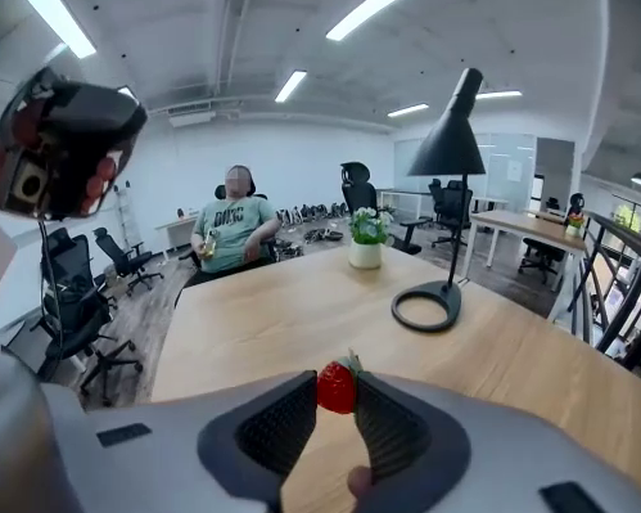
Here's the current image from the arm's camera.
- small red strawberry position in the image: (335,386)
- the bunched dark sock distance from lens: Not in frame.
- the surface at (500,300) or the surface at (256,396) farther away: The surface at (500,300).
